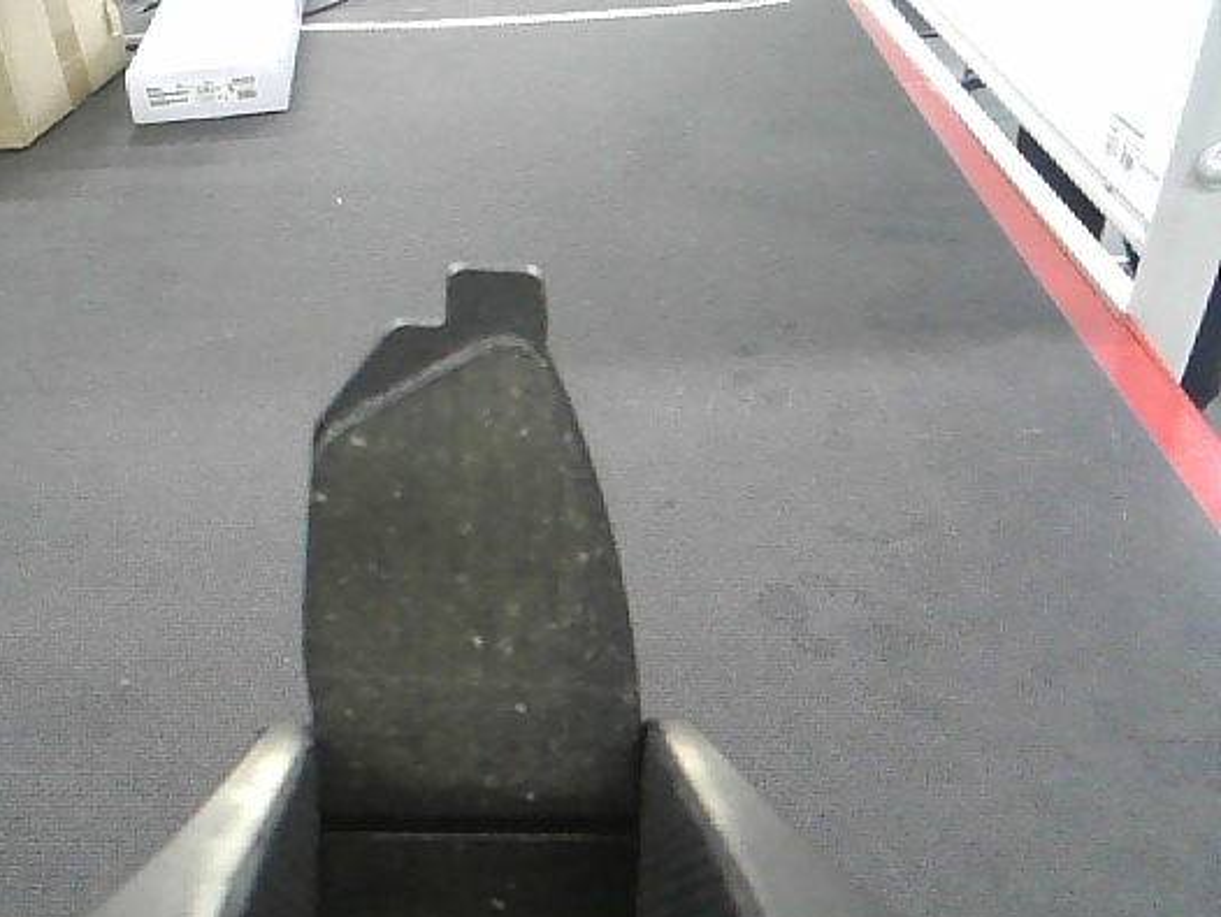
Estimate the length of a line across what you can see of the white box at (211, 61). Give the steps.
Physical span ≈ 14.3 cm
Edge pixels: (133, 61), (293, 61)
Span in pixels = 293 − 133 = 160 px
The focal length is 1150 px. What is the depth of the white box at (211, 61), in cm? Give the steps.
Distance = focal length × physical span ÷ span in pixels = 1150 × 14.3 ÷ 160 = 102.8 cm
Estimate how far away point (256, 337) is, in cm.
70.2
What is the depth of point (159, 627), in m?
0.494
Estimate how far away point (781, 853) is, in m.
0.091
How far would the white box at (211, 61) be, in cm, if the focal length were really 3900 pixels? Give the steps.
Distance = focal length × physical span ÷ span in pixels = 3900 × 14.3 ÷ 160 = 348.6 cm
